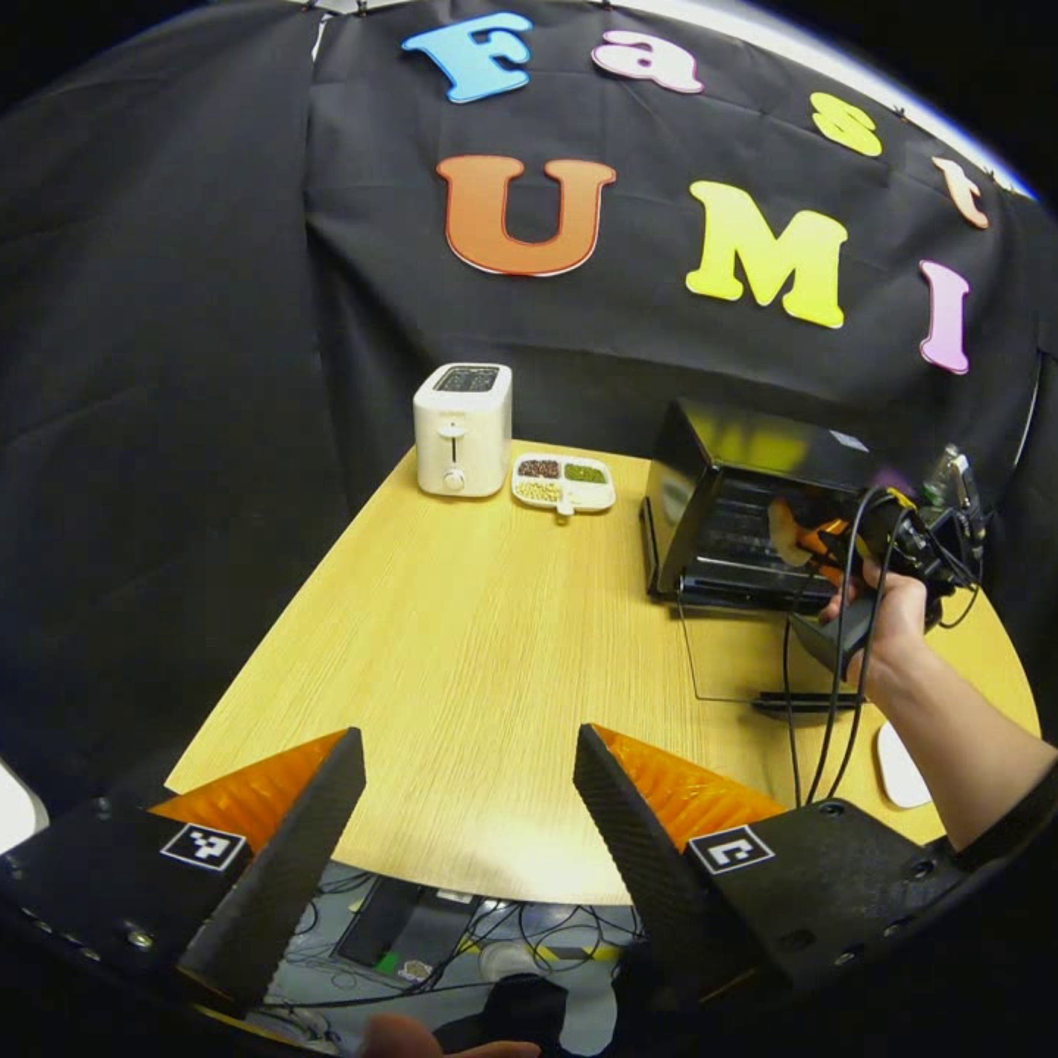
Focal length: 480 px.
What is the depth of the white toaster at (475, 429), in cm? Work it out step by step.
Physical size ≈ 11.9 cm
Endpoints: (415, 429), (510, 429)
Size in the image = 510 - 415 = 95 px
Depth = focal length * physical size / size in the image = 480 * 11.9 / 95 = 60.1 cm
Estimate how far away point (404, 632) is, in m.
0.443
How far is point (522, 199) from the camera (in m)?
0.569
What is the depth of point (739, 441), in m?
0.420
